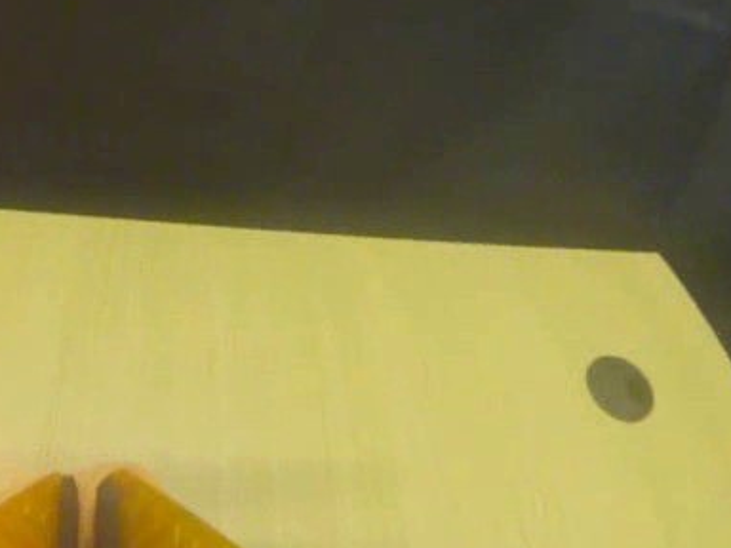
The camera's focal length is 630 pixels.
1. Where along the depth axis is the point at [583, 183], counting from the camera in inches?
17.1
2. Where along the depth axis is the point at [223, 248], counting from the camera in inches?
13.8
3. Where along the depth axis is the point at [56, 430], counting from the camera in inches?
8.8
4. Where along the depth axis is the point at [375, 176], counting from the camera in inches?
15.2
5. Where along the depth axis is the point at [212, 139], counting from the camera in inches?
13.3
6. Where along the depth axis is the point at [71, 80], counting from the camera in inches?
11.4
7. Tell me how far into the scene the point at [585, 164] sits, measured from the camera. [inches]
16.7
